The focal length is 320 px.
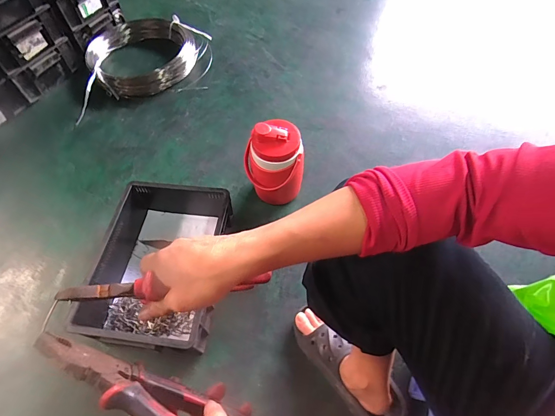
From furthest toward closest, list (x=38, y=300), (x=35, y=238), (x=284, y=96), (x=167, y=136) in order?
(x=284, y=96) → (x=167, y=136) → (x=35, y=238) → (x=38, y=300)

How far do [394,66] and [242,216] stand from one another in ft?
3.235

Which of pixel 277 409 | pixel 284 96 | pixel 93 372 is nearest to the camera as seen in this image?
pixel 93 372

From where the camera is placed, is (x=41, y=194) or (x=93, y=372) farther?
(x=41, y=194)

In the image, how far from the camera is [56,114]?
40.41 inches

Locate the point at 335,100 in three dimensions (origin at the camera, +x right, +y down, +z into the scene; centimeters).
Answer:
(19.3, -36.8, 108.6)

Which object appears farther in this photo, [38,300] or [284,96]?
[284,96]

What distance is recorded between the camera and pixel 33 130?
994mm

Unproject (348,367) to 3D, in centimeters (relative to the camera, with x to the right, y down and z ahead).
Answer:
(12.0, 27.1, 57.5)

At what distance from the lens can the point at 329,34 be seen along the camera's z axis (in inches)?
52.25

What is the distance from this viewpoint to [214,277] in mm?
269

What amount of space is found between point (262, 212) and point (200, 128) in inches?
14.01

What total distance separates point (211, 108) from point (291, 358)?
2.519 feet

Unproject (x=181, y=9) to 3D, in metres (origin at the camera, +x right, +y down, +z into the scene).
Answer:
(-0.404, -0.840, 1.304)

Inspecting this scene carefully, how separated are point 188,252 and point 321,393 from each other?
0.496 metres

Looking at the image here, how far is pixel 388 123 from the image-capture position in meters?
1.028

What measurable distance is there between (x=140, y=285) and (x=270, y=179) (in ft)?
1.625

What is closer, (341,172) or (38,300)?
(38,300)

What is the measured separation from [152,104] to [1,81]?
0.436 meters

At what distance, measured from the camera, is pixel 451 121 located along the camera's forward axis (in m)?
1.041

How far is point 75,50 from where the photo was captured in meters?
1.081

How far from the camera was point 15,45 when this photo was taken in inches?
35.48

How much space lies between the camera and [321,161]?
0.943 m
